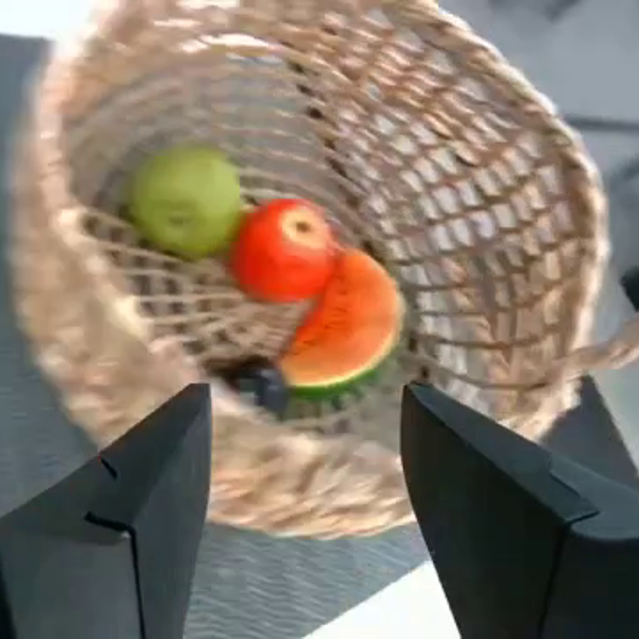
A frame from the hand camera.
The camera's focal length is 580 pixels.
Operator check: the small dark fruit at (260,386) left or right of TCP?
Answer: left
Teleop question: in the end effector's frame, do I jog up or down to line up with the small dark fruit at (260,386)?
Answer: Down.
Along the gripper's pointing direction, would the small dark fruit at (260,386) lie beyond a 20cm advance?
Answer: Yes.
